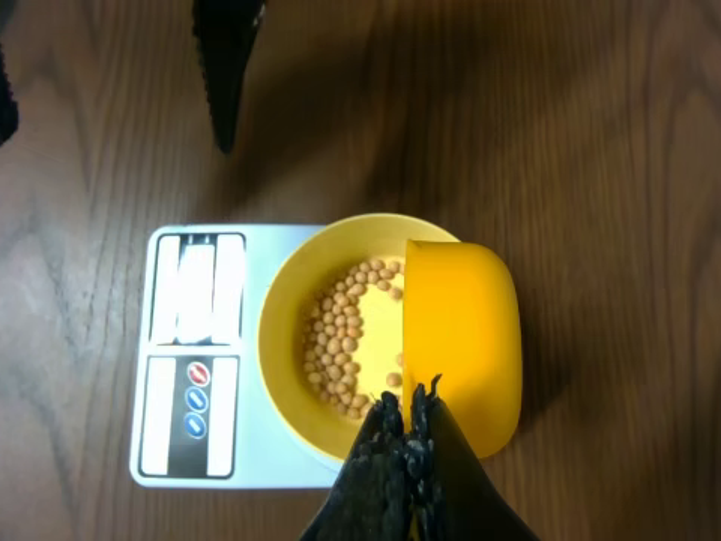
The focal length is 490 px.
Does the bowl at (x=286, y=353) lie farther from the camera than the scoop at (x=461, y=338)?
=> yes
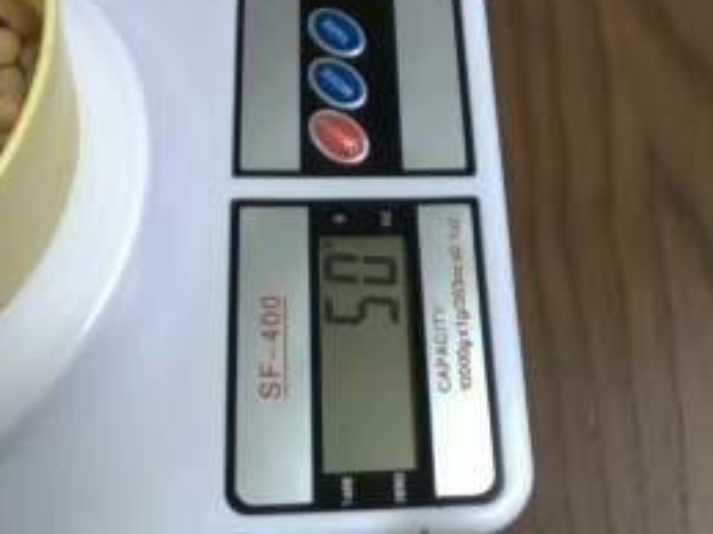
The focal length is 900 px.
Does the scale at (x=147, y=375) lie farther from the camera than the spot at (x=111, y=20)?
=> no
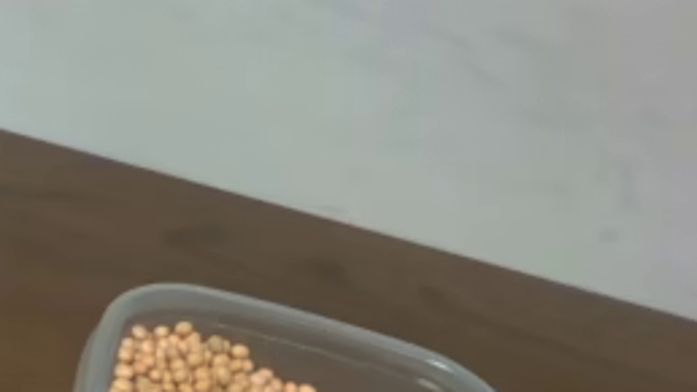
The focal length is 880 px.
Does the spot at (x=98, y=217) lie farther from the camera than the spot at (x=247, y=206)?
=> no
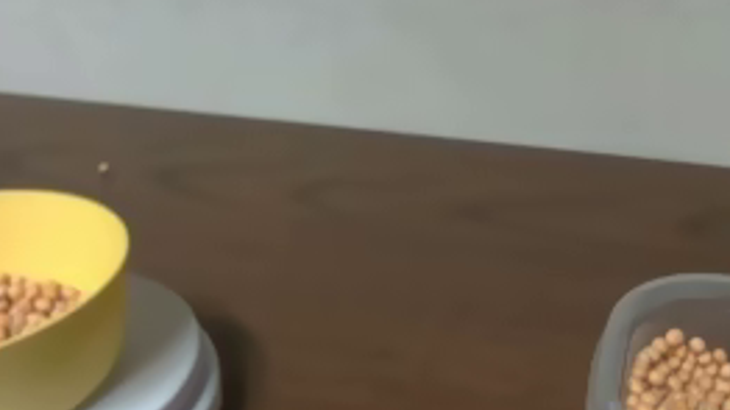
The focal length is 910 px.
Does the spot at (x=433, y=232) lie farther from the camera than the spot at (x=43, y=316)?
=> yes
